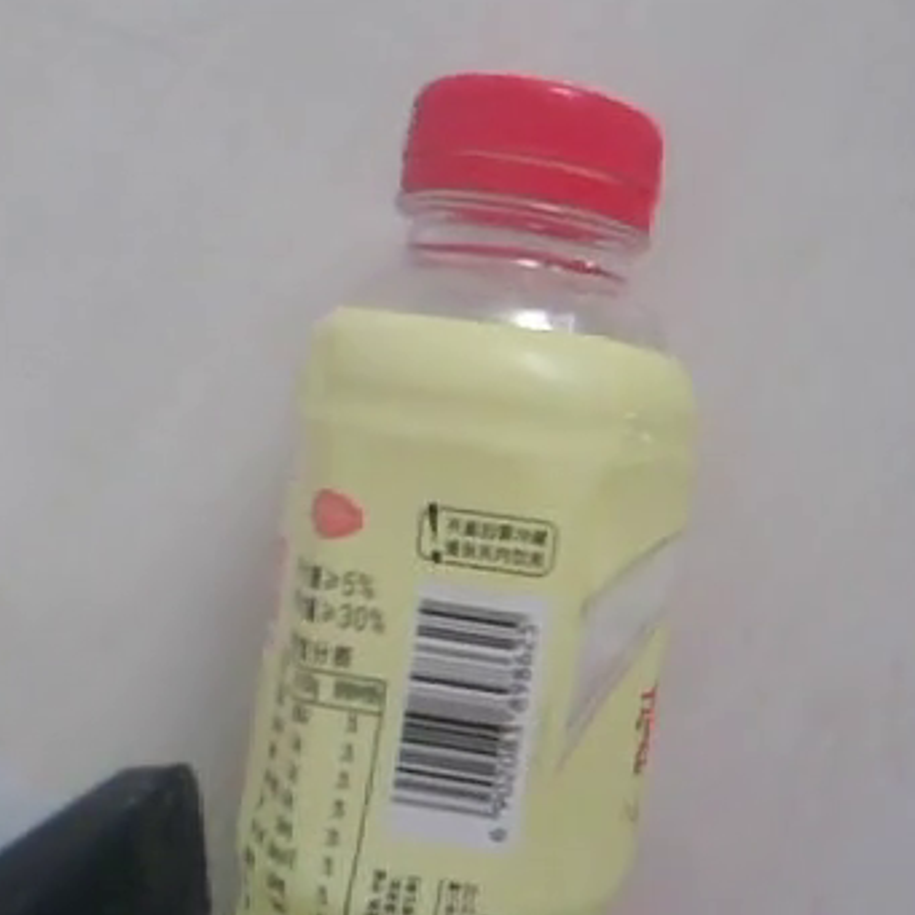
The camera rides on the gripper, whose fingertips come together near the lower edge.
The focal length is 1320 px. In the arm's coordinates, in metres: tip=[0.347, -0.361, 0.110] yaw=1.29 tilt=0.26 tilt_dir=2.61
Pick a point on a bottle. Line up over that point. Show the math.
Bottle: at (484, 513)
Spot straight below the gripper: (621, 680)
Gap right in the picture ≈ -0.019 m
Gap up in the picture ≈ 0.026 m
Picture right, in the arm's axes = (cos(yaw), sin(yaw)) = (cos(1.29), sin(1.29)) = (0.277, 0.961)
Picture up, in the arm's axes = (-sin(yaw), cos(yaw)) = (-0.961, 0.277)
Move = gap right · picture right + gap up · picture up = -0.019 · (0.277, 0.961) + 0.026 · (-0.961, 0.277) = (-0.030, -0.011) m
Goal = tip + move = (0.347, -0.361) + (-0.030, -0.011) = (0.317, -0.372) m
Distance to move = √((-0.030)² + (-0.011)²) = 0.032 m
Lined up to begin with (within 0.02 m)? 0.032 ≥ 0.02, so no
